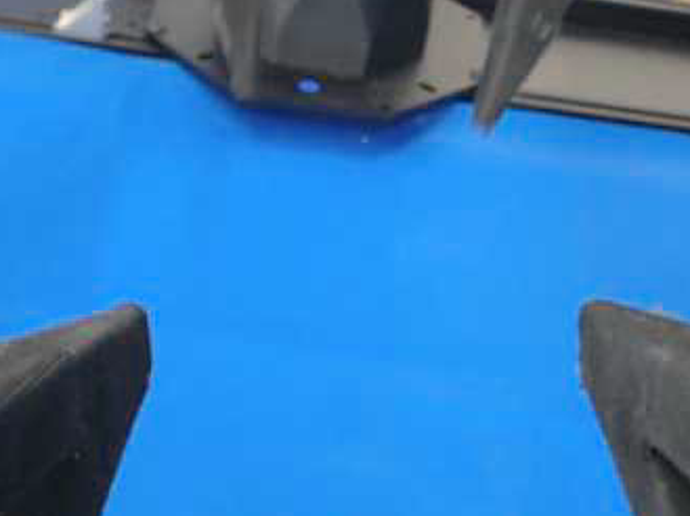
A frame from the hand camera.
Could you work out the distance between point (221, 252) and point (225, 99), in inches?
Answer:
5.2
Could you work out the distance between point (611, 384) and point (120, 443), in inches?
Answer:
2.1
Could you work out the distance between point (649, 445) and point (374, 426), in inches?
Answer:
17.4
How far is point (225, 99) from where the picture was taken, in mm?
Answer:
750
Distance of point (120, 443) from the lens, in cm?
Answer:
14.9
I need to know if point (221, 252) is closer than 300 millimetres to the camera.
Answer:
No
